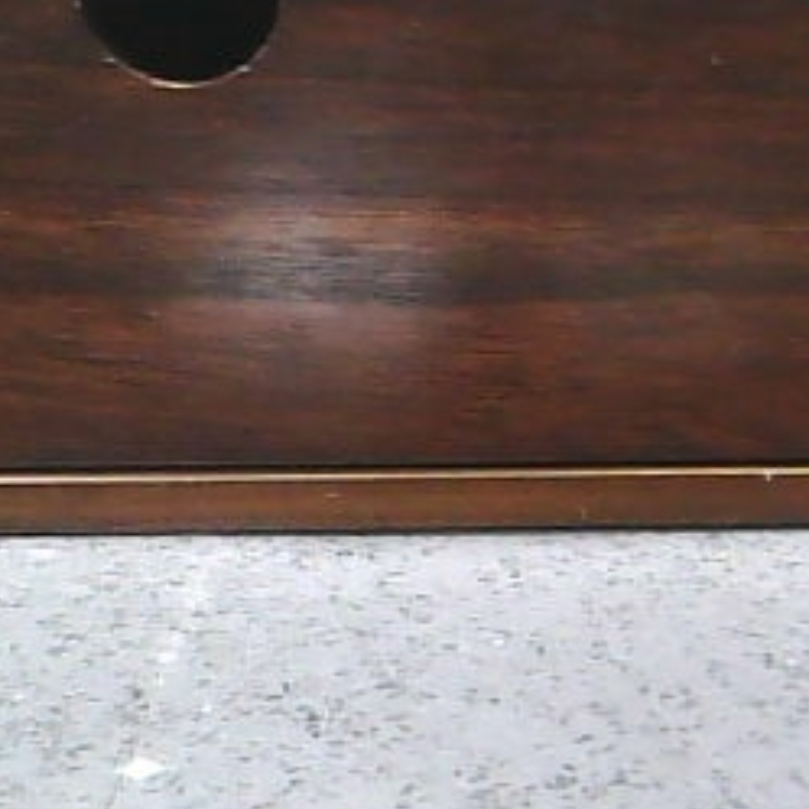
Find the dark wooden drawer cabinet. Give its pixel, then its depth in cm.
(716, 167), 31.8 cm
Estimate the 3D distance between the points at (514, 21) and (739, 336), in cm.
7.7
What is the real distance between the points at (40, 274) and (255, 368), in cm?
4.7
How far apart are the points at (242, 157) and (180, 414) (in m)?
0.06
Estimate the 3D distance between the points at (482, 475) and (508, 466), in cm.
0.6
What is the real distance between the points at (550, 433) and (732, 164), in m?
0.07
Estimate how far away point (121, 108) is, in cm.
31.5
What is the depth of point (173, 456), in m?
0.34
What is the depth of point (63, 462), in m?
0.34
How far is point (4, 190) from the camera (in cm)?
32.1
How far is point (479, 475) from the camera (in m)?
0.34
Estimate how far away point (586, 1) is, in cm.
30.8
